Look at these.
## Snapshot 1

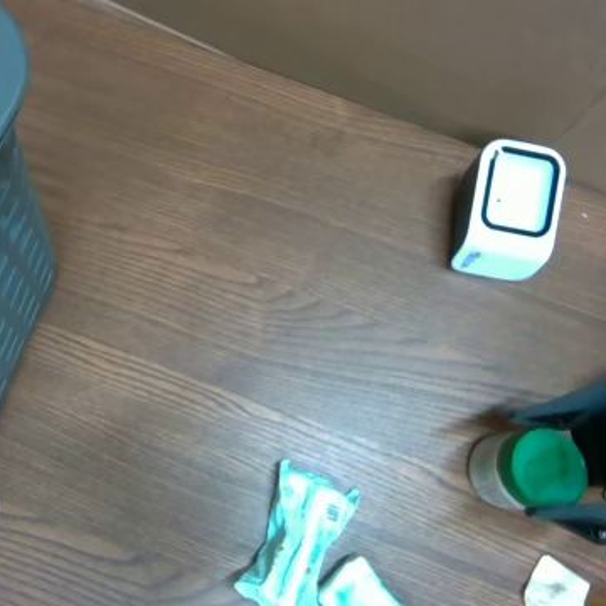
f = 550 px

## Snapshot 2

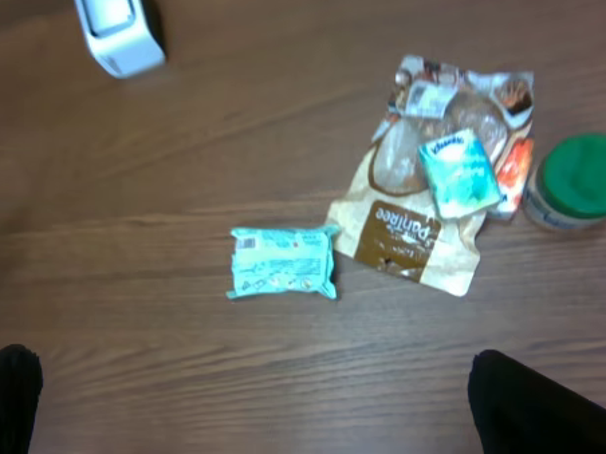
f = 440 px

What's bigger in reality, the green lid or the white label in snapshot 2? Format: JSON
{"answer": "green lid"}
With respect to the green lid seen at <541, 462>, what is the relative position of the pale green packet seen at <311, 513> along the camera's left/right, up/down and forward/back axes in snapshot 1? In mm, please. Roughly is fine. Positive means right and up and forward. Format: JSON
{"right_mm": -189, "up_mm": -50, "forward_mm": 23}
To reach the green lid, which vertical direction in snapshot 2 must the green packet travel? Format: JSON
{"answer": "up"}
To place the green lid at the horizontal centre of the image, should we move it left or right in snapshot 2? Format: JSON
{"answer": "left"}
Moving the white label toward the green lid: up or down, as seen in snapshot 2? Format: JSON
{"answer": "down"}
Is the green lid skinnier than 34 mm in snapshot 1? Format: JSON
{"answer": false}
